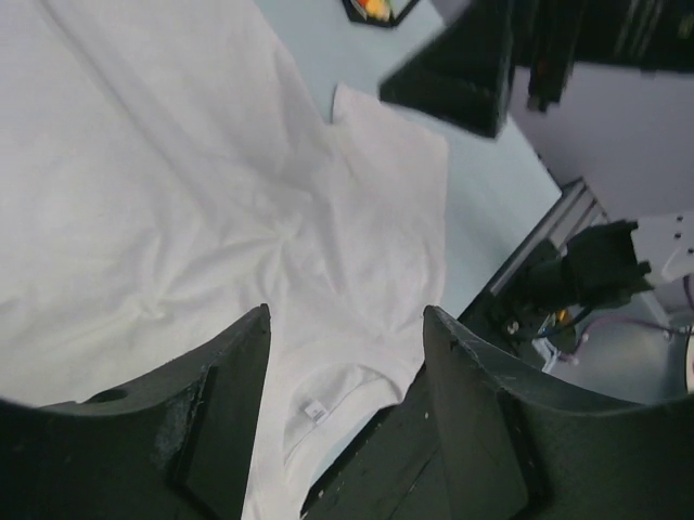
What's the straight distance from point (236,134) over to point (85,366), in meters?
0.241 meters

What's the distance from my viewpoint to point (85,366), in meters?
0.280 meters

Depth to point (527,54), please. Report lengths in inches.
8.4 inches

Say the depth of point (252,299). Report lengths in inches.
14.1 inches

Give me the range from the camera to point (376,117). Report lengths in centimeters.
51.7 centimeters

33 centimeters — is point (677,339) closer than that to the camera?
No

